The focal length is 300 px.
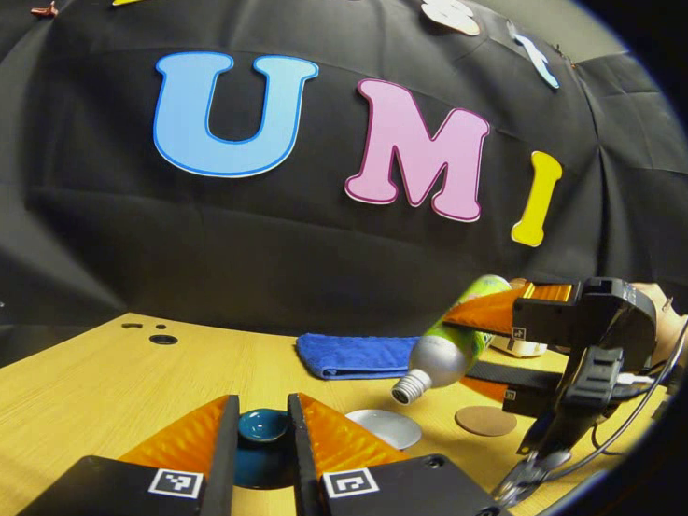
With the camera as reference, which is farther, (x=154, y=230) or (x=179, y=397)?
(x=154, y=230)

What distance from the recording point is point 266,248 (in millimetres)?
621

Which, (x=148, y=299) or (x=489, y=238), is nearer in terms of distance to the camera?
(x=148, y=299)

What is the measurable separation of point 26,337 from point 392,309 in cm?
89.4

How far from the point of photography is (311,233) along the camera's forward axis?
642 mm

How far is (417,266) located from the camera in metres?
0.734

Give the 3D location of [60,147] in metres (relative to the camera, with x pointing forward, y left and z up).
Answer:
(0.391, 0.589, 0.287)

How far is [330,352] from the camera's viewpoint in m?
0.547

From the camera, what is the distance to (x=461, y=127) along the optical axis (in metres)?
0.709

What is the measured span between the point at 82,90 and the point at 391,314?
97.1cm

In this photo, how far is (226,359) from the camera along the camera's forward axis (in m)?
0.466

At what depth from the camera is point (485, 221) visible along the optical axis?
77.1 cm

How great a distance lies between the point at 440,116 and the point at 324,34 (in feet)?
1.237

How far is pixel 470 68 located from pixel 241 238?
36.29 inches

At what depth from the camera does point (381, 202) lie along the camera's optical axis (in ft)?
2.209

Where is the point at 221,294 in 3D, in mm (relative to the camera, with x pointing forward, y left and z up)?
(623, 267, -93)

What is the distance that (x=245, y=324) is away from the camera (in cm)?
65.2

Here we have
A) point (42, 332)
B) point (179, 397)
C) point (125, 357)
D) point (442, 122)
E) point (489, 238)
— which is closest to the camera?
point (179, 397)

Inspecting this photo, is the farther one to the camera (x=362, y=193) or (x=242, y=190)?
(x=362, y=193)

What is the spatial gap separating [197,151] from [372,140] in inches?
15.06

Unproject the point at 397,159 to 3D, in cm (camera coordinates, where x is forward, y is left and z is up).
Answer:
(66.9, -13.4, 25.8)

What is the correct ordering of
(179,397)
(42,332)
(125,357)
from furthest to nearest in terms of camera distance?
(42,332)
(125,357)
(179,397)

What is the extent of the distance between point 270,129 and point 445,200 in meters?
0.454
